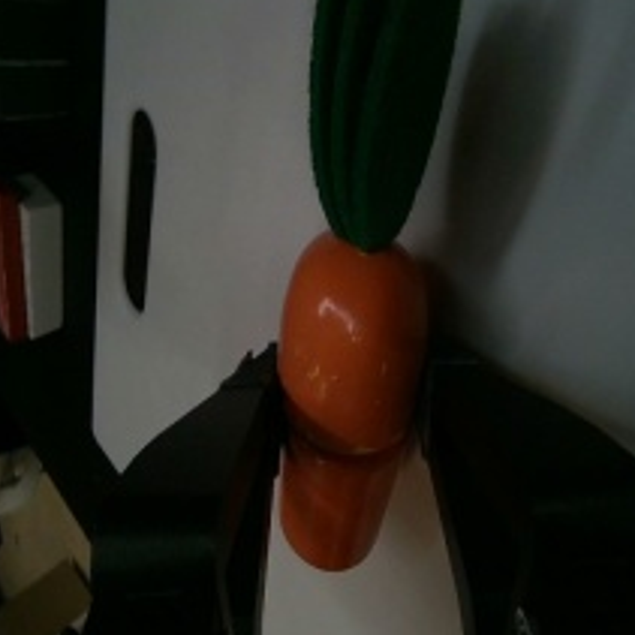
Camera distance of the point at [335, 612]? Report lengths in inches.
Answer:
7.9
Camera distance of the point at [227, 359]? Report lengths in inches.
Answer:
8.3
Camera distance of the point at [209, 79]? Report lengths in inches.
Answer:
7.2
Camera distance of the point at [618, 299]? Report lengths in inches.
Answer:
4.4
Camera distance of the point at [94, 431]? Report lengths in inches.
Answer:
12.8
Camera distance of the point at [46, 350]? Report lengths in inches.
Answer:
13.8
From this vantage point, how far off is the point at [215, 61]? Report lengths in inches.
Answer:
7.1
